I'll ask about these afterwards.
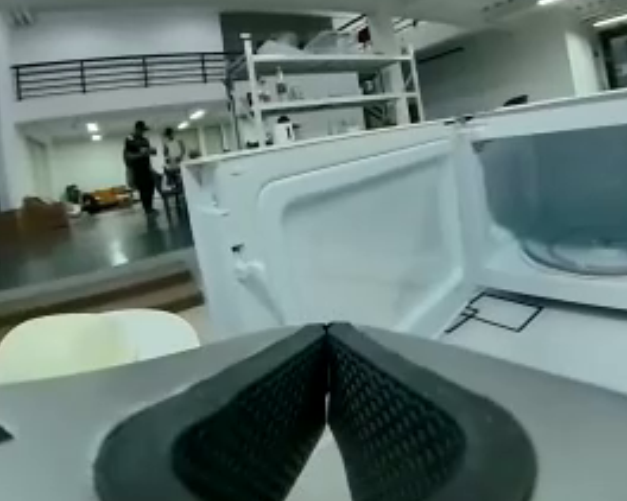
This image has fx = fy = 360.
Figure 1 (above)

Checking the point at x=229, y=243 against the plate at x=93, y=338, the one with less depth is the plate at x=93, y=338.
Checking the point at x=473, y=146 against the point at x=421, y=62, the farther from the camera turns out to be the point at x=421, y=62.
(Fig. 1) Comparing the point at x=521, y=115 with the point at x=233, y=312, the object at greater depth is the point at x=521, y=115.
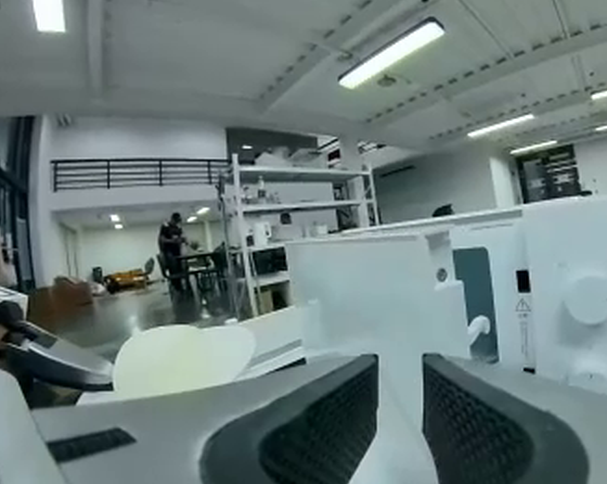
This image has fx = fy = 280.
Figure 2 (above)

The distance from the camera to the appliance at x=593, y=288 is five inches.
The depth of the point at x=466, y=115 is one hundred forty-nine inches.
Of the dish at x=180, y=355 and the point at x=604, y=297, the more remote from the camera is the dish at x=180, y=355.
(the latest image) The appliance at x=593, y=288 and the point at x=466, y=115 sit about one hundred ninety-two inches from each other.
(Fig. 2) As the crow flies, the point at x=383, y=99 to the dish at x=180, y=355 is one hundred sixty-seven inches.
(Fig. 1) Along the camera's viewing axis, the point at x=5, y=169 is two hundred fourteen inches out.
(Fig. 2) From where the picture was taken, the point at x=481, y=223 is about nine inches away.
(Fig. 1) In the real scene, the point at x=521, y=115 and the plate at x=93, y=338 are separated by seventeen inches, point to point.
